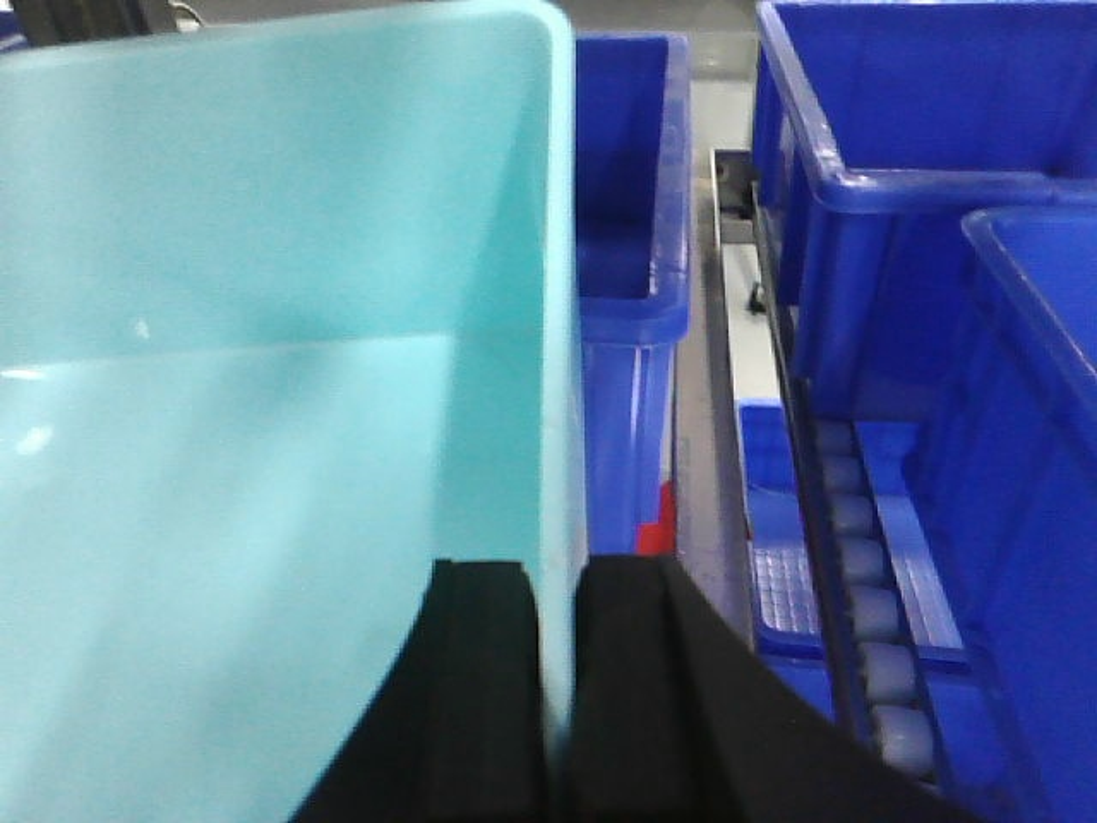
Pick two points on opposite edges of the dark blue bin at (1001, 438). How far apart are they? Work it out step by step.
Real span ~ 23.6 cm
Edges: (1001, 210), (1001, 727)
Apparent span = 727 - 210 = 517 px
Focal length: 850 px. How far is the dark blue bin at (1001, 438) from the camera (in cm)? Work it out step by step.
Depth = focal length * real span / apparent span = 850 * 23.6 / 517 = 38.8 cm
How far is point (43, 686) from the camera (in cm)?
19.1
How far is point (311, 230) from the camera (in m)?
0.227
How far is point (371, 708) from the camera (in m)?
0.085
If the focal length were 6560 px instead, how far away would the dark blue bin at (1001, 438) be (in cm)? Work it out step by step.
Depth = focal length * real span / apparent span = 6560 * 23.6 / 517 = 299.5 cm
